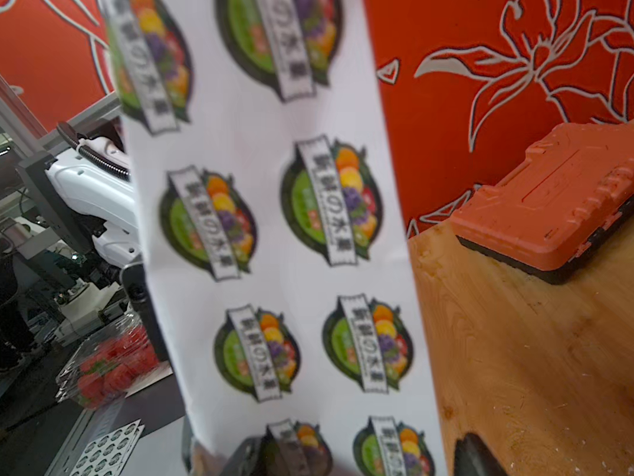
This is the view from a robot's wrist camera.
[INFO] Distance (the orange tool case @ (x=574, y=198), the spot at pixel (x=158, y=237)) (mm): 525
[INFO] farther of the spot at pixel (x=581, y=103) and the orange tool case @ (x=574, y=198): spot at pixel (x=581, y=103)
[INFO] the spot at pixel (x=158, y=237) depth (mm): 95
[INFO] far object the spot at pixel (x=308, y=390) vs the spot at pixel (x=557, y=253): spot at pixel (x=557, y=253)
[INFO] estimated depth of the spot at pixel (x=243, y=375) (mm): 98
